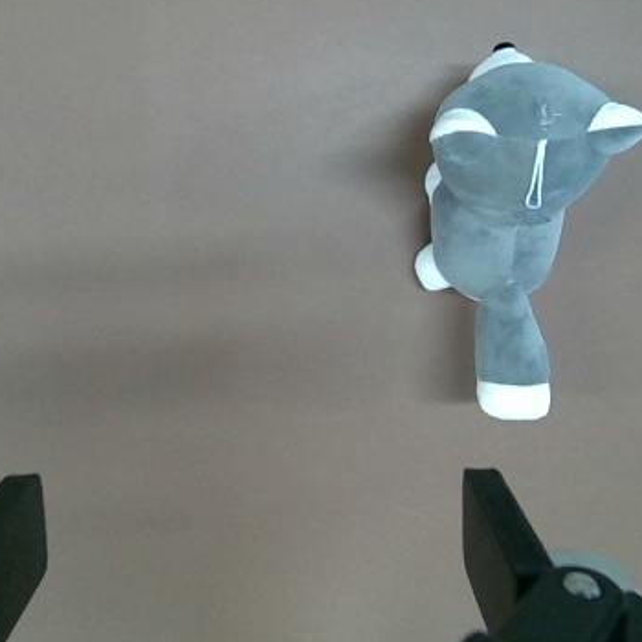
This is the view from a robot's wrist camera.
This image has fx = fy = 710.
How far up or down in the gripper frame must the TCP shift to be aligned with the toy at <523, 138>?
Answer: up: 0.081 m
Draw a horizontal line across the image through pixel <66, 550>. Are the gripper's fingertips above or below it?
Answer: above
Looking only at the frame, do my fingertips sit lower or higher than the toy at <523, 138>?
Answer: lower
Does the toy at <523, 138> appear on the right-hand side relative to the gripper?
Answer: yes
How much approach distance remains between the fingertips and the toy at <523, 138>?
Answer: 0.299 m
